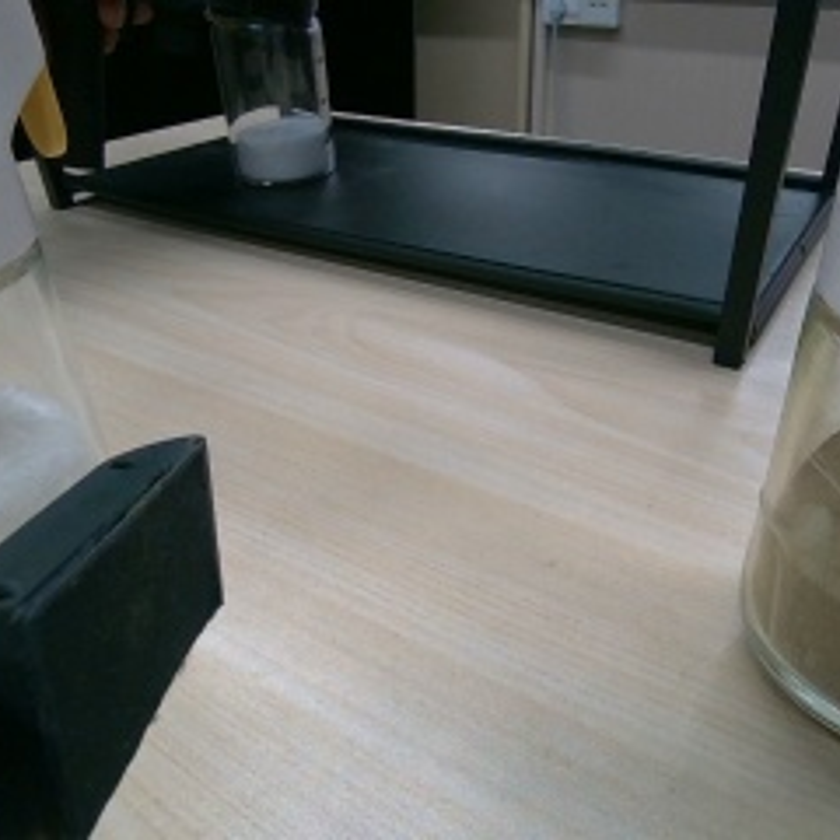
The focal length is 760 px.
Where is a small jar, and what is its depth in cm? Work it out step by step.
Pixel: (278, 131)
Edges: (221, 95), (326, 84)
Span in the image = √((326 − 221)² + (95 − 84)²) = 106 px
True span ≈ 5.7 cm
Depth = focal length × true span ÷ span in the image = 760 × 5.7 ÷ 106 = 40.9 cm
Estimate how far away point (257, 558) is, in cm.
19.1
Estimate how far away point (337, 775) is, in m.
0.141
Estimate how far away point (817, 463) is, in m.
0.129
